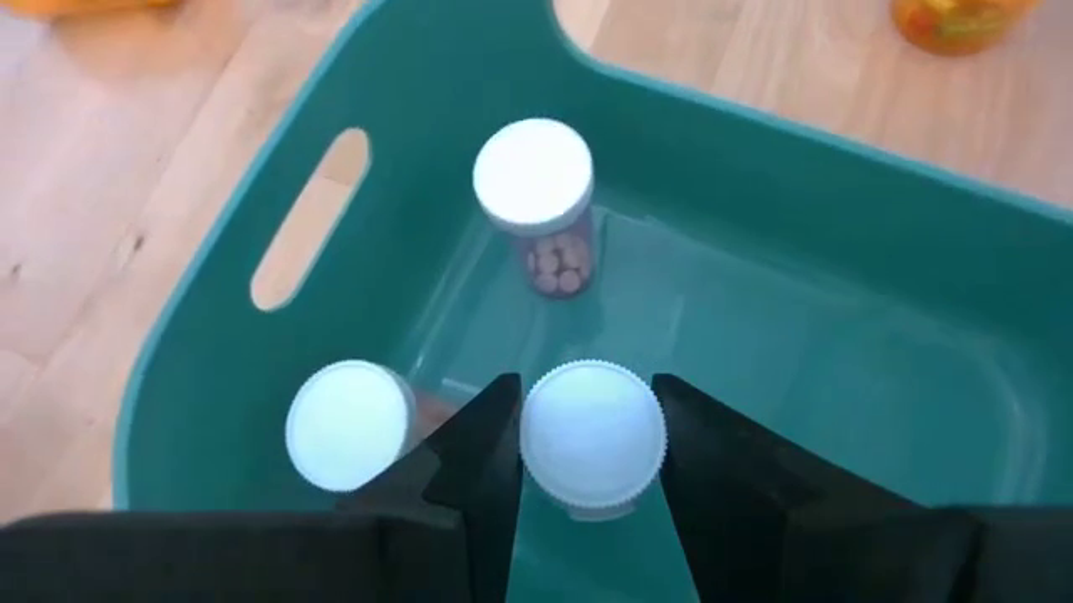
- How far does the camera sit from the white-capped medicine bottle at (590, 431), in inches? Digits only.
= 3.7
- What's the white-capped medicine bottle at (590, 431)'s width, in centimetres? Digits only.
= 2.6
